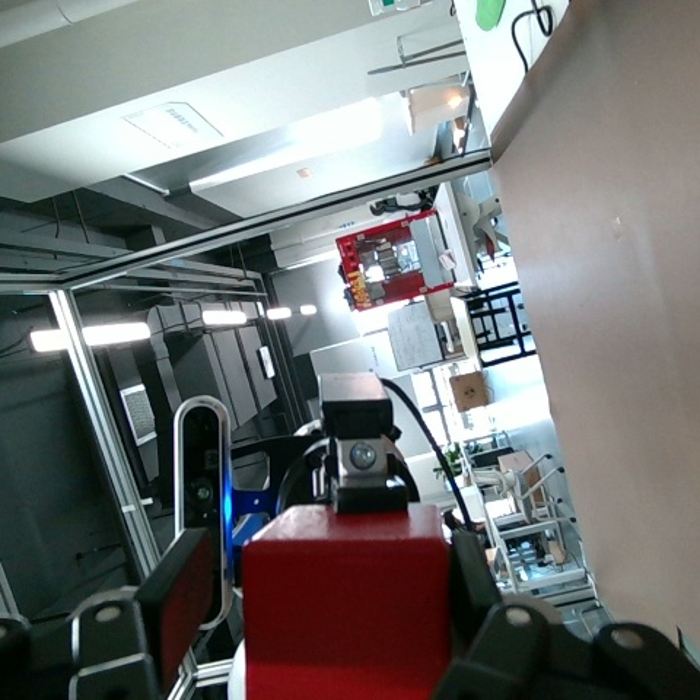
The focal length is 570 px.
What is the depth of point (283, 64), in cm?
267.6
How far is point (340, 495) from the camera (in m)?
0.163
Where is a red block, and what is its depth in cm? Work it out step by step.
Location: (344, 591)
Edge pixels: (244, 604), (448, 601)
Size in pixels = sqrt((448 - 244)**2 + (604 - 601)**2) = 204 px
Actual size ~ 5.1 cm
Depth = focal length * actual size / size in pixels = 570 * 5.1 / 204 = 14.2 cm
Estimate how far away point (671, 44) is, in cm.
51.5
